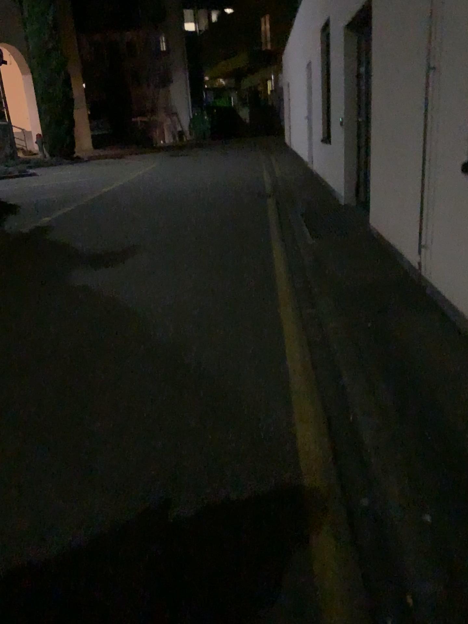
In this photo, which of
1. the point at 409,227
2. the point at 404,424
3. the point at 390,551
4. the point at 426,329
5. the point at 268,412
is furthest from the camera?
the point at 409,227

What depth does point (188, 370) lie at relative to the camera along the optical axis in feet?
9.53

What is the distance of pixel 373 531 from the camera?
1.72 meters

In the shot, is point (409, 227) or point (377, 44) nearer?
point (409, 227)

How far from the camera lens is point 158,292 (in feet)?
13.8

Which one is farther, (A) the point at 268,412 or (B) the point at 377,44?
(B) the point at 377,44

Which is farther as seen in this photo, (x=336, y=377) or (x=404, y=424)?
(x=336, y=377)

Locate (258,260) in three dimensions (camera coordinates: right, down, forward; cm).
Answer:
(24, -42, 486)

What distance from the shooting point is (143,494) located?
1.95 meters

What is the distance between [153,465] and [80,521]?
0.37 metres

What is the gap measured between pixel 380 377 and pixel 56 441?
1.60 m

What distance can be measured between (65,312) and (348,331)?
6.83 feet

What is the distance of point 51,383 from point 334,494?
1.69m

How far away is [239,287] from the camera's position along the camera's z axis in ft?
13.8

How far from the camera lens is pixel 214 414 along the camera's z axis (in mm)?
2463

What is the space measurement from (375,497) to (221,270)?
10.00 ft

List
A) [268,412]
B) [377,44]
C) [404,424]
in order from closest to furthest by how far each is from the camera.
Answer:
1. [404,424]
2. [268,412]
3. [377,44]

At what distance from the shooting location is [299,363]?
292 centimetres

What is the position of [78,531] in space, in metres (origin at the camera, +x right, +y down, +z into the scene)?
(-0.54, 0.79, 1.80)

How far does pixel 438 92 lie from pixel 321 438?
217 centimetres

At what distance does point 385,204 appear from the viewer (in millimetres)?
4559

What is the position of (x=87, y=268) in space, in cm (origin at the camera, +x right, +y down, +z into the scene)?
(-137, -35, 488)

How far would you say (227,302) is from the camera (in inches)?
154
